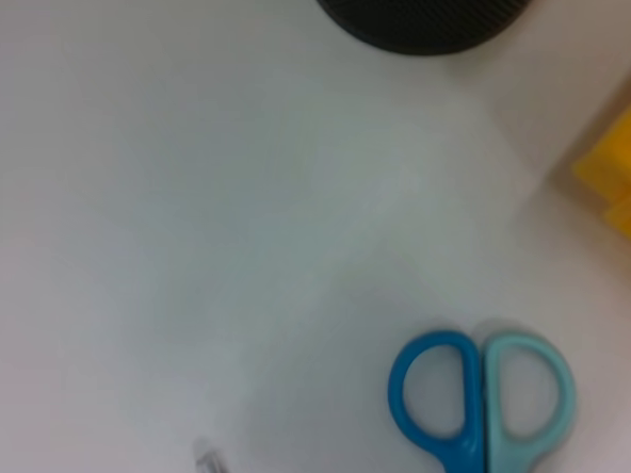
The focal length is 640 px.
What distance is the blue scissors @ <480, 397> from the camera at? No need to be exact.
about 7 in
Camera-to-spot at pixel <560, 310> range? No need to be exact.
about 7 in
Looking at this photo, what's the depth of the spot at pixel <426, 49>? No need to be exact.
about 8 in
